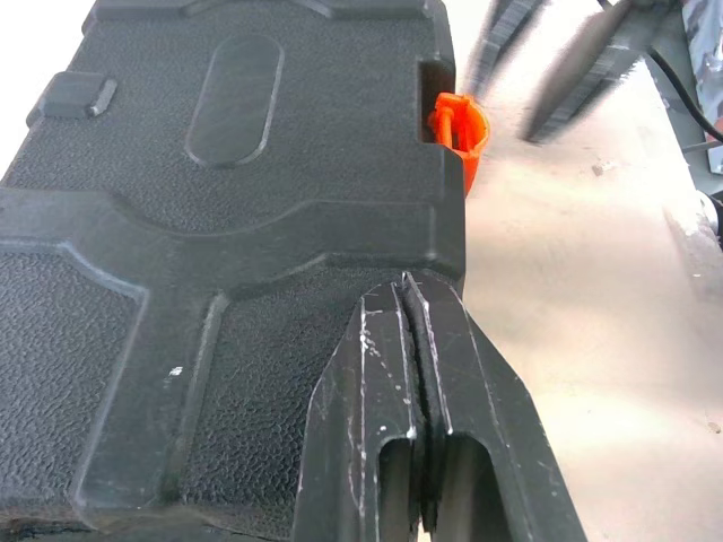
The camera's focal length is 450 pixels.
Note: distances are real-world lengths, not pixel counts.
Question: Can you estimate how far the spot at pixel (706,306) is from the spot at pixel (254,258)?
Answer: 181 mm

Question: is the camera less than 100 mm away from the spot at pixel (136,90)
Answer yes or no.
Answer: No

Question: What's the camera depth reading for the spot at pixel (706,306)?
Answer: 177 mm

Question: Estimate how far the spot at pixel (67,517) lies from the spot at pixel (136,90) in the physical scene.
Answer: 114 mm

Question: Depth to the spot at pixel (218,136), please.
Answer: 122 mm

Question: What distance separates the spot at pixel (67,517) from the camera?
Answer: 78 mm

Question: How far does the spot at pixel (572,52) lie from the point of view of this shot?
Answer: 147 mm

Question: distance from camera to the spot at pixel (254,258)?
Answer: 100 mm

